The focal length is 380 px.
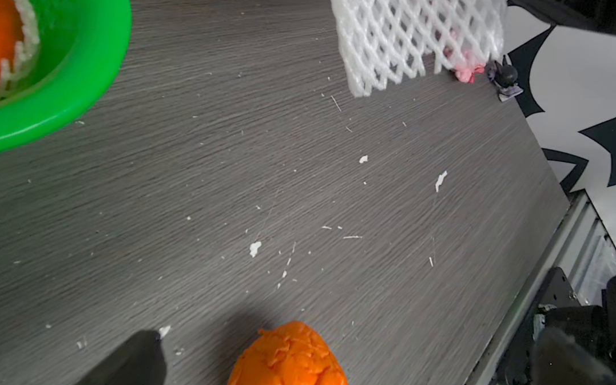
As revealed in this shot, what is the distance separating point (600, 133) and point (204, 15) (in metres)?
0.631

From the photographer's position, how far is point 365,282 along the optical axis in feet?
1.075

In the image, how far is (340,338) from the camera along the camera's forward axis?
0.992ft

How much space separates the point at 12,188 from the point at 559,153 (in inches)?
29.03

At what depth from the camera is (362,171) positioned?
1.179ft

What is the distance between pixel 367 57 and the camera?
0.169 meters

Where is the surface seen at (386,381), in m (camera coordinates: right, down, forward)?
(0.063, 0.135, 0.315)

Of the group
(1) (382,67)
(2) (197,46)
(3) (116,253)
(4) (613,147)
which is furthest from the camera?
(4) (613,147)

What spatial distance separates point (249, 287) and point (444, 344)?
0.648 feet

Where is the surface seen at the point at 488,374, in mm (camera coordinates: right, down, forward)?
(174, 161, 380)

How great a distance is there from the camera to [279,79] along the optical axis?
333mm

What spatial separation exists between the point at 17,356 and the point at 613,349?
0.441 metres

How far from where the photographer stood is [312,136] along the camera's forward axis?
0.337 metres

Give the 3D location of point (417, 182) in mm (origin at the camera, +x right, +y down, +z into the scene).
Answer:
(117, -11, 401)

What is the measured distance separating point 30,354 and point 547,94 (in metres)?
0.722

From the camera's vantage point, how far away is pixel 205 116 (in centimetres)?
28.5

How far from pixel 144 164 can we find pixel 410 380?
258 millimetres

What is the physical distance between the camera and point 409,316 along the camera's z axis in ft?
1.134

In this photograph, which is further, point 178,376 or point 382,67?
point 178,376

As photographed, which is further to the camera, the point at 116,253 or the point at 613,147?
the point at 613,147

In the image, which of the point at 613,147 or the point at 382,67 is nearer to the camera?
the point at 382,67

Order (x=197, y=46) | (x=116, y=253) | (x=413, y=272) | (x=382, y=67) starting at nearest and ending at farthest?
1. (x=382, y=67)
2. (x=116, y=253)
3. (x=197, y=46)
4. (x=413, y=272)

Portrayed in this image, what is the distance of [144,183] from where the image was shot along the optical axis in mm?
251
